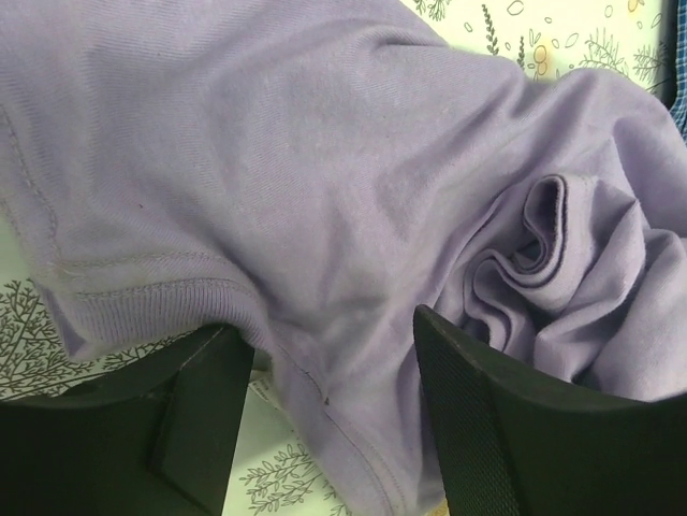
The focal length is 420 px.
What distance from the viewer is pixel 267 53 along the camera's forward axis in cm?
12.0

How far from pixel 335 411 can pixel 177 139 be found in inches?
4.77

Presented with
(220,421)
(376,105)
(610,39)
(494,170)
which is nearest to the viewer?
(220,421)

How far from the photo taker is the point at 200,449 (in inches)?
3.53

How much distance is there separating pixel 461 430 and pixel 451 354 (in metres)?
0.017

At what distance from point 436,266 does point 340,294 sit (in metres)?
0.046

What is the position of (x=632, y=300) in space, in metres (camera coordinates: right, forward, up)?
(0.119, 0.166, -0.015)

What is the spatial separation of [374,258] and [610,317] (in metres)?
0.099

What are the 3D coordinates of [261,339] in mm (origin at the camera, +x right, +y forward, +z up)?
(-24, 138, -25)

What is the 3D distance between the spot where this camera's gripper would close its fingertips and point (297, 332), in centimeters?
1.9

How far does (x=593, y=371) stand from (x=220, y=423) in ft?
0.458

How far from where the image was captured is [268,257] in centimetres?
13.8

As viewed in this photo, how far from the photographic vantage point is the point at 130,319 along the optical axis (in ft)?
0.373

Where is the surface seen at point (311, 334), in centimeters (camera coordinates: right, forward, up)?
(-0.9, 16.3, -2.8)

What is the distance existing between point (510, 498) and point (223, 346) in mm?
71

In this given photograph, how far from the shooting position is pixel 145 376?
0.082 metres

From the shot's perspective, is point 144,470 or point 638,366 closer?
point 144,470

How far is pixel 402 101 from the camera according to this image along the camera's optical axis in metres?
0.141

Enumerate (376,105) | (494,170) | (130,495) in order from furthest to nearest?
1. (494,170)
2. (376,105)
3. (130,495)

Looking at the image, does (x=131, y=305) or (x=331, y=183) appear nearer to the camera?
(x=131, y=305)

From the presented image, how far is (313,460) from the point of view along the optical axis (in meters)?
0.189

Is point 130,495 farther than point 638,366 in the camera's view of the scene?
No

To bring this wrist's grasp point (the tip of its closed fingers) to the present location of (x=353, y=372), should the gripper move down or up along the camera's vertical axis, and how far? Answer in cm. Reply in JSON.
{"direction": "down", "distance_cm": 2.7}

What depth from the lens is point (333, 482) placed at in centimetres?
18.5

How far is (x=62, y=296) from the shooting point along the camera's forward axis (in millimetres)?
110

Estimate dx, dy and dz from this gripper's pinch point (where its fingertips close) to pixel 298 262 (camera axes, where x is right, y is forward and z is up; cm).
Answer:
(-1.1, -0.4, 1.8)

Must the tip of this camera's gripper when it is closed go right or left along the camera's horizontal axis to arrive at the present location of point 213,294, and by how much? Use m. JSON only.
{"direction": "left", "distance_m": 0.033}
